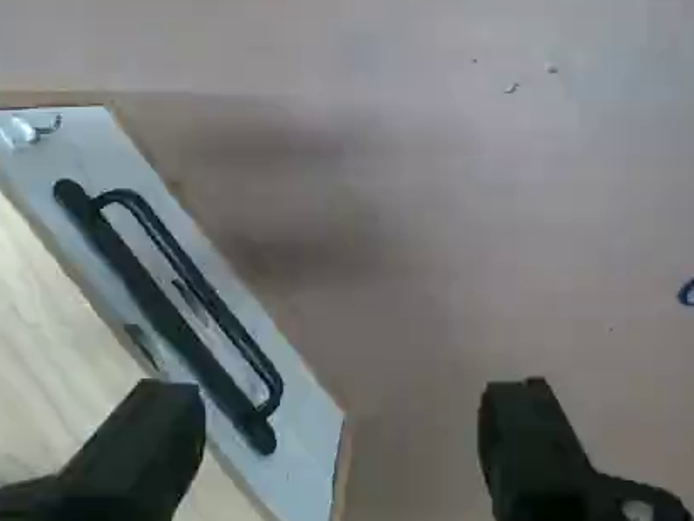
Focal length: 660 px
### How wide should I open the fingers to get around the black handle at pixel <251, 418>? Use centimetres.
My estimate is 4 cm.

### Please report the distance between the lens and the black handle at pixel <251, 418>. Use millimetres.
Estimated at 398 mm.

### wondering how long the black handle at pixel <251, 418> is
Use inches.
It's about 7 in long.

